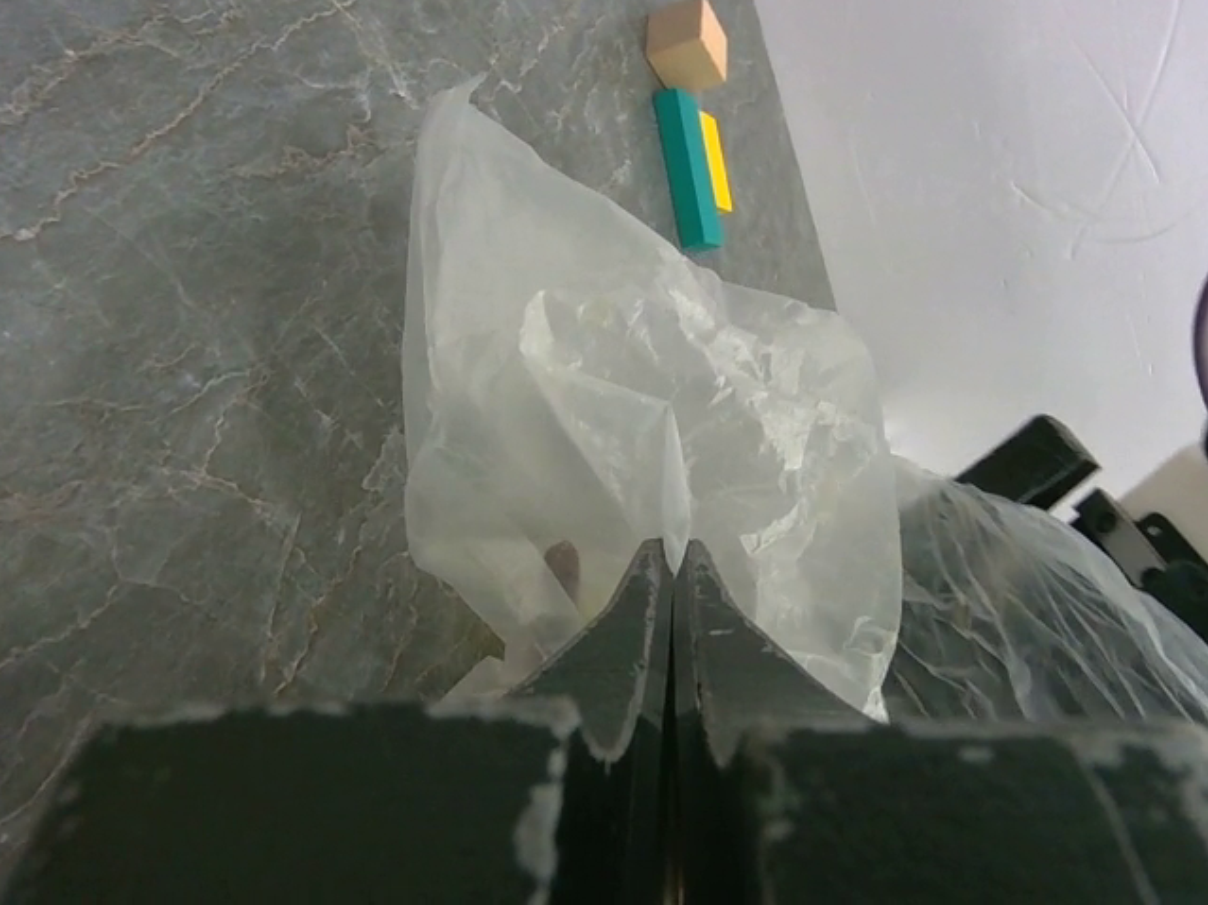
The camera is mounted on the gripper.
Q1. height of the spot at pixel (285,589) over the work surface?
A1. It's 0 mm up.

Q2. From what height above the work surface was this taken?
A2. The camera is at 155 mm.

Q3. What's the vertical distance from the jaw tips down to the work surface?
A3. I'd estimate 89 mm.

